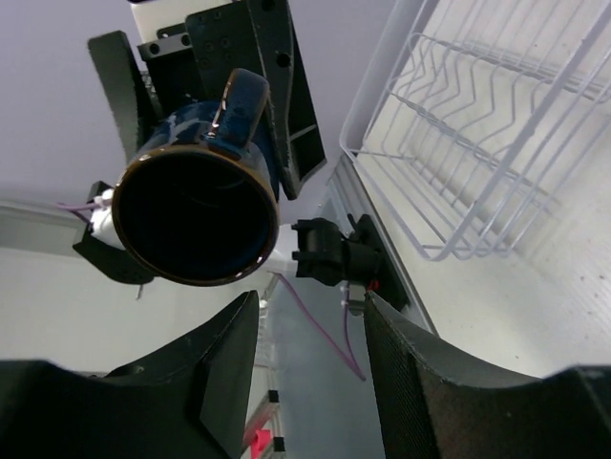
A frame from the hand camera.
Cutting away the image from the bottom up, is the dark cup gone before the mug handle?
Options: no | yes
yes
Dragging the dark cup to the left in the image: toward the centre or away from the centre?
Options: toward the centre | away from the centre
away from the centre
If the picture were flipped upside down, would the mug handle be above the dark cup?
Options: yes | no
no
